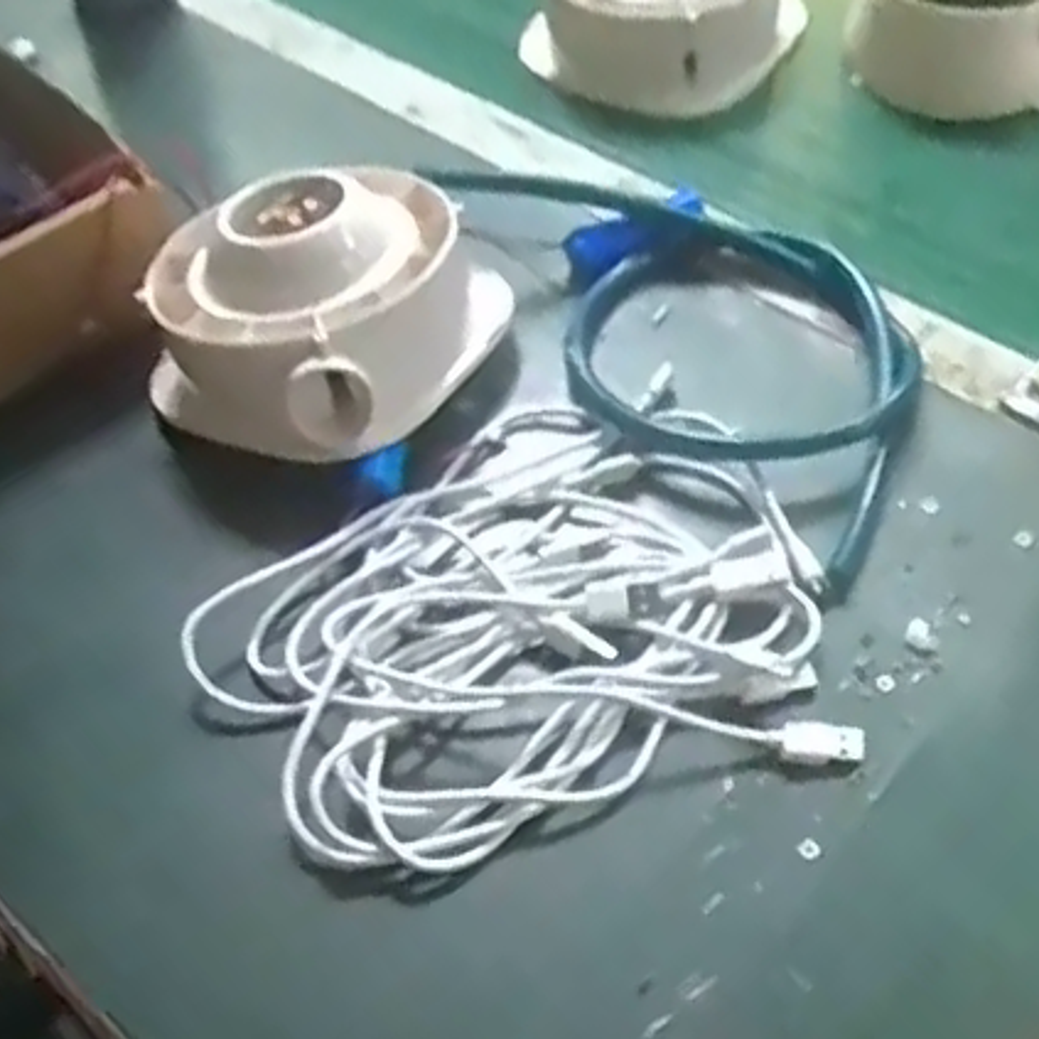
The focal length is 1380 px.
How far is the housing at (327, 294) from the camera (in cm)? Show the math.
Edge pixels: (138, 299), (514, 299)
Physical span ~ 16.2 cm
Span in pixels = 514 - 138 = 376 px
Distance = focal length * physical span / span in pixels = 1380 * 16.2 / 376 = 59.5 cm
